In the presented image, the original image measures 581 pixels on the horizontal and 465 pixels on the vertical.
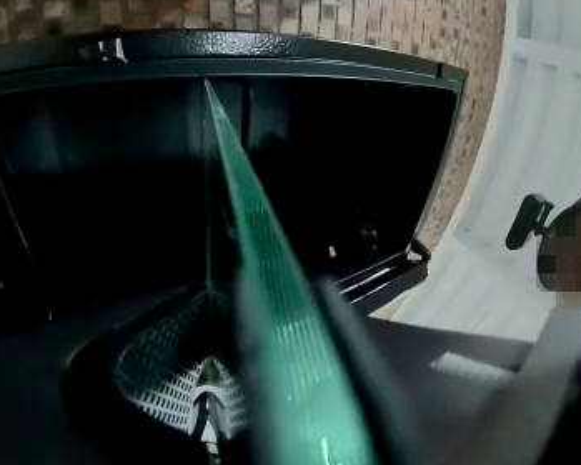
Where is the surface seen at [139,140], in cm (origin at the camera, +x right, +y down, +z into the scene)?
(-27.7, -16.4, 38.5)

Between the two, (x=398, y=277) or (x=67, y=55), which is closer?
(x=67, y=55)

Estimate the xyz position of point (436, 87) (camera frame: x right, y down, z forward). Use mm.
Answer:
(213, -179, 305)

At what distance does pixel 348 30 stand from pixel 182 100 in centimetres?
52.4

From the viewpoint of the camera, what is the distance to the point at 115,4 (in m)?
0.27

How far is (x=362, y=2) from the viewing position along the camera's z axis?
542 mm

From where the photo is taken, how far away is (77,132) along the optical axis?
31.3 centimetres

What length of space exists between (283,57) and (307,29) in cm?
50.4

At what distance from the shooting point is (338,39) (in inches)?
22.70

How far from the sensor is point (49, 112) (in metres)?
0.26

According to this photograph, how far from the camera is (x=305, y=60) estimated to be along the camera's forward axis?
183 millimetres

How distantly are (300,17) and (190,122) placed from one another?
39.7cm

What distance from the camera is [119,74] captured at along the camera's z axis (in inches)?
4.44

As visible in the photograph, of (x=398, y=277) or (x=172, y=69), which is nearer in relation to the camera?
(x=172, y=69)

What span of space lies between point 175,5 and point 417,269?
0.72 m

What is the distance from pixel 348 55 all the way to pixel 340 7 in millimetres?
535

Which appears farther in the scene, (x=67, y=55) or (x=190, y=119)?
(x=190, y=119)

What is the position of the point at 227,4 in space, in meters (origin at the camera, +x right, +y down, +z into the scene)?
(-0.103, -0.483, 0.386)

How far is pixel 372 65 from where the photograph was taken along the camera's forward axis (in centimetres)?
22.5

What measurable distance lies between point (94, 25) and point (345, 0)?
2.096ft

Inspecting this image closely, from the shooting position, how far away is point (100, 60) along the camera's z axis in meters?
0.10
